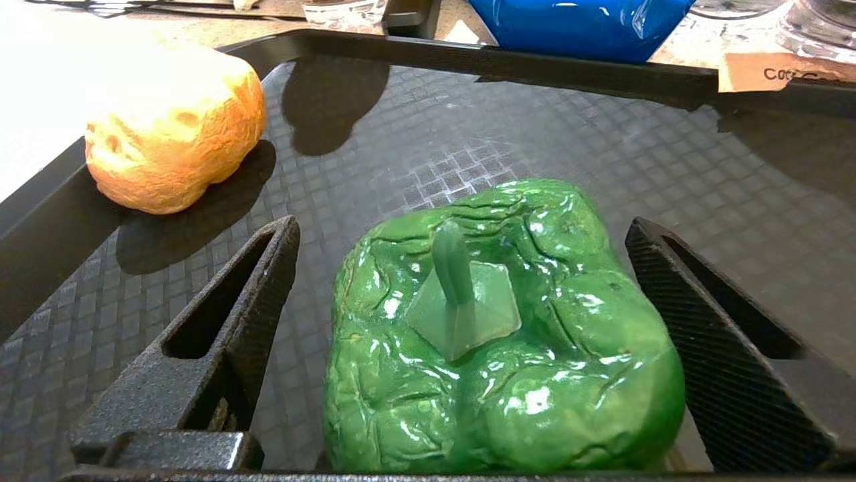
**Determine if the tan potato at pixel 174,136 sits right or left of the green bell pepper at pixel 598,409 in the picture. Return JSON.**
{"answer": "left"}

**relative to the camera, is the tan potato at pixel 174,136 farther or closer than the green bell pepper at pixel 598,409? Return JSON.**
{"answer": "farther"}

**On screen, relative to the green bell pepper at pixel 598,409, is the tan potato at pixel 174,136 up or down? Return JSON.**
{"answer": "up"}

